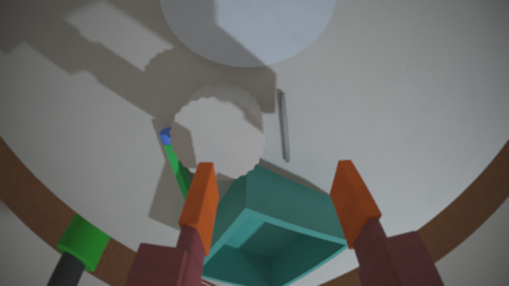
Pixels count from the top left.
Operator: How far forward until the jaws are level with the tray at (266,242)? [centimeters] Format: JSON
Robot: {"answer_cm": 3.9}
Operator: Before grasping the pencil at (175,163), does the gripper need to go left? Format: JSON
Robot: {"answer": true}
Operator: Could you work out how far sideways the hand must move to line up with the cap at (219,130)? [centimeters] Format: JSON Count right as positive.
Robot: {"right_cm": -2.9}
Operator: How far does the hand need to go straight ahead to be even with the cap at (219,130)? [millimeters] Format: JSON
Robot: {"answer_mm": 13}
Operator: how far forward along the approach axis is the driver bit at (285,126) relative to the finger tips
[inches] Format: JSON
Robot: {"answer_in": 1.5}
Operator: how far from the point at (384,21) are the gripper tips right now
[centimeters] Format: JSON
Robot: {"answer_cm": 11.9}
